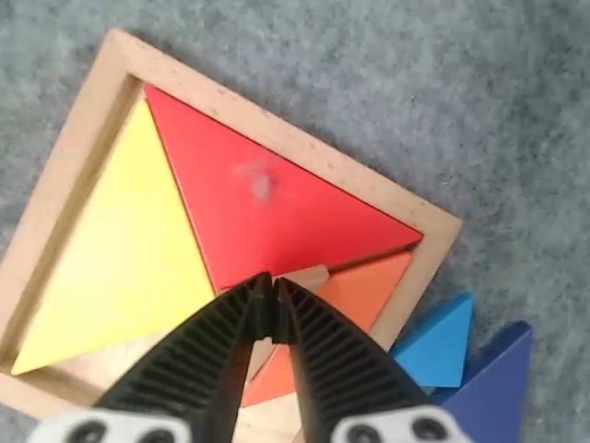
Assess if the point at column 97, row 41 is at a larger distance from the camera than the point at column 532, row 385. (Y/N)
N
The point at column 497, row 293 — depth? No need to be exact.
147 millimetres
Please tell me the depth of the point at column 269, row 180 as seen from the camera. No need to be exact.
127 millimetres
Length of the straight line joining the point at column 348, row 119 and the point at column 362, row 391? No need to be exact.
83 millimetres
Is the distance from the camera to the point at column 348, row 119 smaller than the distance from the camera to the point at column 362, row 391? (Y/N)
N
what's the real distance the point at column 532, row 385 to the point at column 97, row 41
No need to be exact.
188 millimetres
